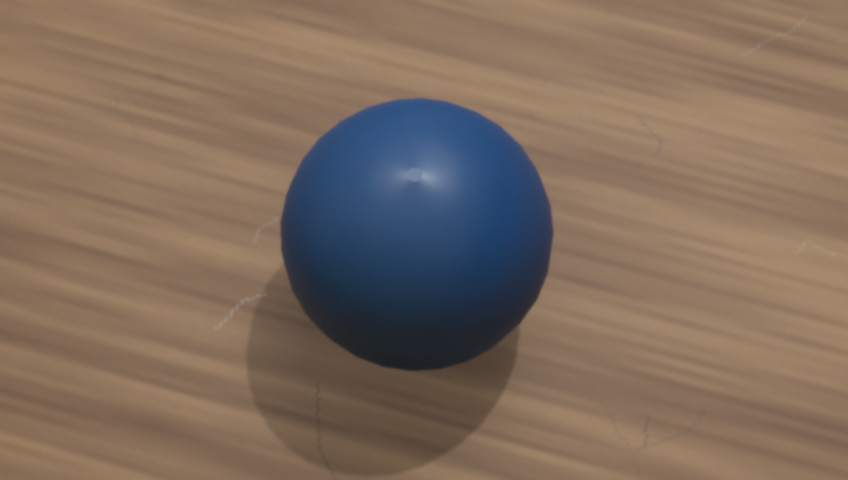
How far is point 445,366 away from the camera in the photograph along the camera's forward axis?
348mm

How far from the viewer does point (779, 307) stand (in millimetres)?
375

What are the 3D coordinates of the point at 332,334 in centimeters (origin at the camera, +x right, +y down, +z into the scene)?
(-1.9, 1.9, 34.3)

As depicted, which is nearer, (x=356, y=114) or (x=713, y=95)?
(x=356, y=114)

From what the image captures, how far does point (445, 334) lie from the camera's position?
332mm

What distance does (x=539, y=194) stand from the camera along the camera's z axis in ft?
1.12

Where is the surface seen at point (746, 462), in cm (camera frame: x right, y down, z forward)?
(6.9, 4.8, 36.1)

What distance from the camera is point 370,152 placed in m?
0.33

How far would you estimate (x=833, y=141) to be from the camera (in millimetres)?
391

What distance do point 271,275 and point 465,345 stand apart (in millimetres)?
61

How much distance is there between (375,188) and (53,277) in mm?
93

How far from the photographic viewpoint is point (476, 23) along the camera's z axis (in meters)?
0.41

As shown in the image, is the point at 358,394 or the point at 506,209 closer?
the point at 506,209

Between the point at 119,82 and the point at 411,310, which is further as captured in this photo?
the point at 119,82

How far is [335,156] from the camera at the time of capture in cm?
33.4

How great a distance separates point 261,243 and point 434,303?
0.225ft

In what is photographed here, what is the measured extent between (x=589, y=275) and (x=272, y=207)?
7.4 cm
